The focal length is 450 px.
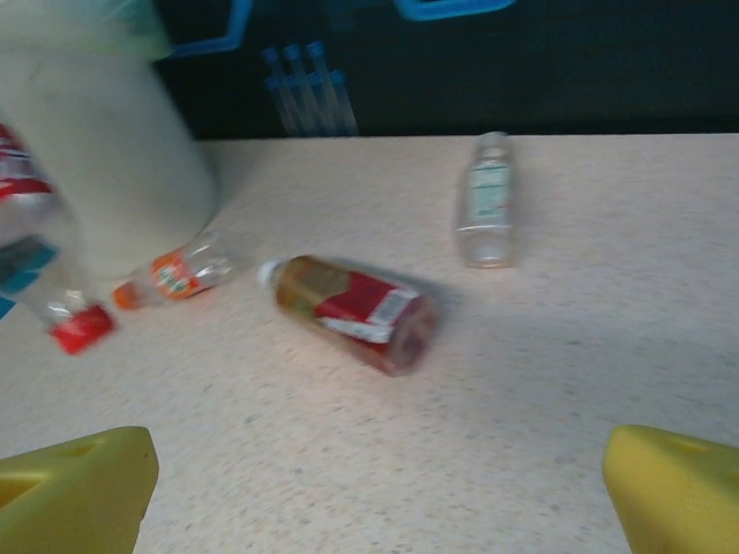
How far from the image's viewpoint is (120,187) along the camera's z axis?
0.504 meters

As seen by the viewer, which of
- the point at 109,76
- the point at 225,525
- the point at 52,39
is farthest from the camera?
the point at 109,76

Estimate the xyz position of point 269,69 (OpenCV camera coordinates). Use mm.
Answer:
(-144, -300, 636)

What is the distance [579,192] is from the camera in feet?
1.529

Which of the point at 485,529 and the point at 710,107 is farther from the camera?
the point at 710,107

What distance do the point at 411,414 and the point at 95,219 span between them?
41.9 centimetres

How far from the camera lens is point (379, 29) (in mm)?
534

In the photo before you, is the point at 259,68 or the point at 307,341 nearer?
the point at 307,341

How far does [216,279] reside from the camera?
51.3 centimetres

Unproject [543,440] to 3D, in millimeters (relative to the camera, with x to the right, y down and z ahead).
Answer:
(123, 114, 321)

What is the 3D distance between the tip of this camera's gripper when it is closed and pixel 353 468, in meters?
0.276

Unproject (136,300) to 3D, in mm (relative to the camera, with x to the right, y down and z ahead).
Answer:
(-272, 22, 521)

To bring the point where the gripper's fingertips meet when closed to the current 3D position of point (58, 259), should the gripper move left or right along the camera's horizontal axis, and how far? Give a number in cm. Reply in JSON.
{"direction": "left", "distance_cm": 16.6}

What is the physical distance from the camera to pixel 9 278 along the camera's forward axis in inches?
8.79

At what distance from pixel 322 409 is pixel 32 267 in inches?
9.30

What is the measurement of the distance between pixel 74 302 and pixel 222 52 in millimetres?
530

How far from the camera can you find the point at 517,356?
36.9 cm

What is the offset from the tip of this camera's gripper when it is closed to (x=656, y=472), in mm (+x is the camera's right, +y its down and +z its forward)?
(48, -2, -16)

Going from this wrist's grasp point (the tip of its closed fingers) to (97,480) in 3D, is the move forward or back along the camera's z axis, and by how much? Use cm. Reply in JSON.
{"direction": "back", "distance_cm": 1.7}

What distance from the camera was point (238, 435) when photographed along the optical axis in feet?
1.287

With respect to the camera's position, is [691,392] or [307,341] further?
[307,341]

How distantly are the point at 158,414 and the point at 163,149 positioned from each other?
11.98 inches

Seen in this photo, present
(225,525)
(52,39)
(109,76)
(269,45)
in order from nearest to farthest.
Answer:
1. (225,525)
2. (52,39)
3. (109,76)
4. (269,45)

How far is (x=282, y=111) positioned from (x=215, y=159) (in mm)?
140

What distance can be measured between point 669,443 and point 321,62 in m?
0.621

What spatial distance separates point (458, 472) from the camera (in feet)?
1.061

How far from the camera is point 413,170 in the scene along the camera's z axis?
1.862 feet
